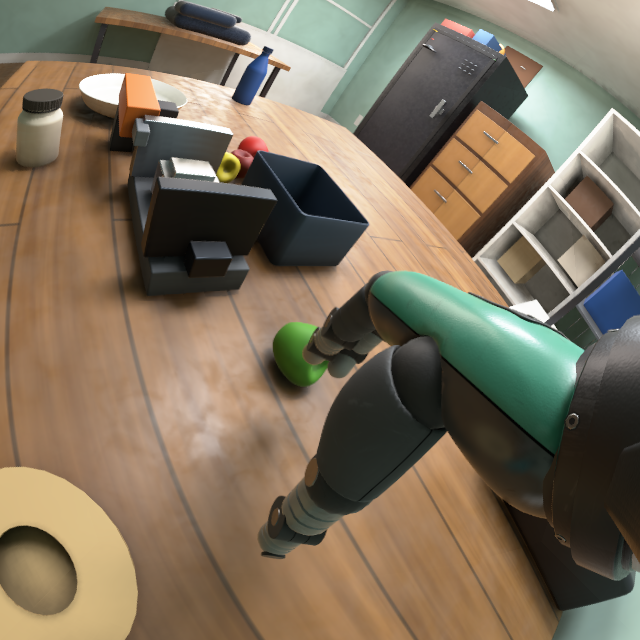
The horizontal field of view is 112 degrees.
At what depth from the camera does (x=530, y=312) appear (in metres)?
1.138

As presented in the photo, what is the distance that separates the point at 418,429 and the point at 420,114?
10.394ft

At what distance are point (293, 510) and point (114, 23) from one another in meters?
3.017

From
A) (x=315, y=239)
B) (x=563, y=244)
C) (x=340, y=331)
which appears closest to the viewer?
(x=340, y=331)

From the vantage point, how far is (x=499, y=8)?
197.9 cm

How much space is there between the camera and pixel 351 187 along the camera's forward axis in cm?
78.8

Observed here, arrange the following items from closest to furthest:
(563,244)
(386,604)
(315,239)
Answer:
(386,604)
(315,239)
(563,244)

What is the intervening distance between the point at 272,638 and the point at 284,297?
1.183 feet

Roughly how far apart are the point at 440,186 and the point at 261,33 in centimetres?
311.7

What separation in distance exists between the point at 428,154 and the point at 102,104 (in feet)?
9.024

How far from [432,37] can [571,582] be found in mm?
3683

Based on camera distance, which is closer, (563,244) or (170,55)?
(563,244)

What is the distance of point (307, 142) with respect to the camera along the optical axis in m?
0.866

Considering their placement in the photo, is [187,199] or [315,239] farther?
[315,239]

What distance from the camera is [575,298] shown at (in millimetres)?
988

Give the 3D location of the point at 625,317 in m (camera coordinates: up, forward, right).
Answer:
(0.010, 0.939, 1.264)

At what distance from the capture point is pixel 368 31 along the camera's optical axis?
3487 millimetres

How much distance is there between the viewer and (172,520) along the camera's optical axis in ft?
0.629

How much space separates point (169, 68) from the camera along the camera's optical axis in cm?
287.1

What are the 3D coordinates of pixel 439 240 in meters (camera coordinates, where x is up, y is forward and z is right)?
(0.235, 0.906, 0.353)

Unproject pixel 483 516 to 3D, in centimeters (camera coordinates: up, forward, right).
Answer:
(-25.9, 34.1, 21.5)

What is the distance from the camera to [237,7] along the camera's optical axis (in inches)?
100.84

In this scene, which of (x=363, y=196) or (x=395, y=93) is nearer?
(x=363, y=196)
